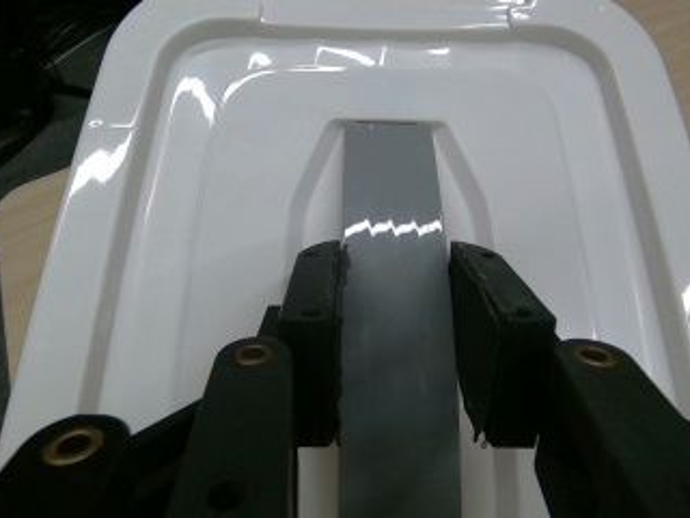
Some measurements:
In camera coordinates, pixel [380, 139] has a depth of 0.115 metres.
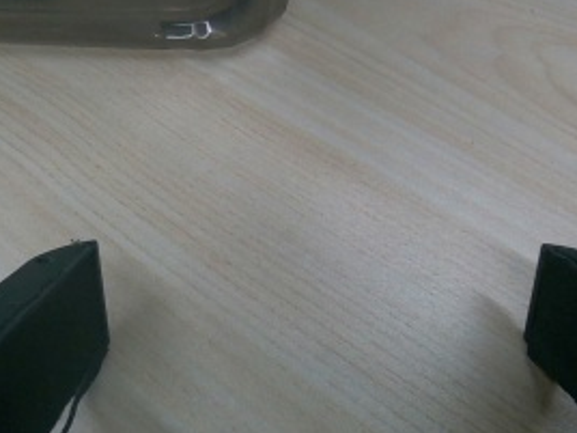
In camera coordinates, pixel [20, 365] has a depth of 0.059 metres.
